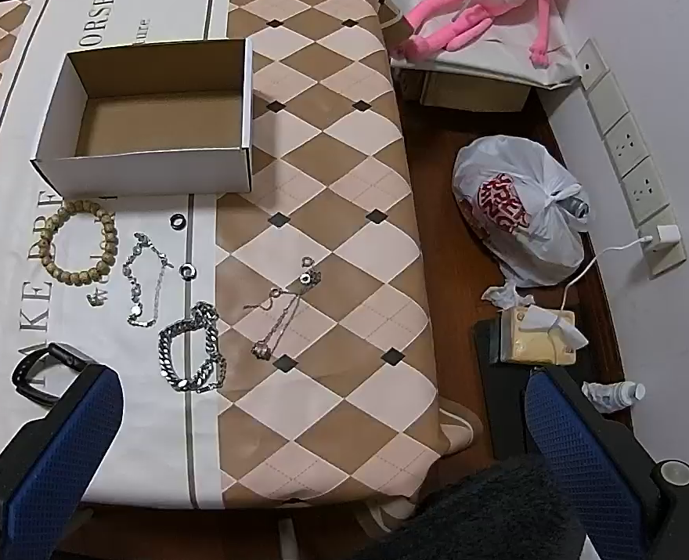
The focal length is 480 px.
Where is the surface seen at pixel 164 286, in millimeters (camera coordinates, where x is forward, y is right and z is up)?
(372, -145, -7)

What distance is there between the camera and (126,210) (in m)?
0.39

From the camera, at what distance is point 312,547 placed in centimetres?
66.5

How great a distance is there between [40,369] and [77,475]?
0.32 metres

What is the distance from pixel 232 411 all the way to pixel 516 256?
62.7 centimetres

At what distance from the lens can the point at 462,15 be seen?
0.84 m

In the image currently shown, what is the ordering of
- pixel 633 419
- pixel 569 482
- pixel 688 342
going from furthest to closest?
pixel 633 419 → pixel 688 342 → pixel 569 482

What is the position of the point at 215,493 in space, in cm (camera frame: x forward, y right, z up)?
(32.9, -9.4, -16.2)

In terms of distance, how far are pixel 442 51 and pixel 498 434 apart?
0.69 m

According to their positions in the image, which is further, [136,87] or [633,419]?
[633,419]

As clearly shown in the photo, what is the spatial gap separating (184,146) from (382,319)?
0.23 meters

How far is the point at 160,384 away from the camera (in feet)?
1.14

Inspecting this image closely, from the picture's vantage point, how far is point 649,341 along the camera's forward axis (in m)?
0.71

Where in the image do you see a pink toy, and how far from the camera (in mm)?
[492, 1], 814 mm

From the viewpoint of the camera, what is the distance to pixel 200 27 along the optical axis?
1.506ft

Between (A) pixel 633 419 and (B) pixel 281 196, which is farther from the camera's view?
(A) pixel 633 419

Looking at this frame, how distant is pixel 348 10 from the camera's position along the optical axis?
490 mm

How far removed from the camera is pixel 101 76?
0.39 m
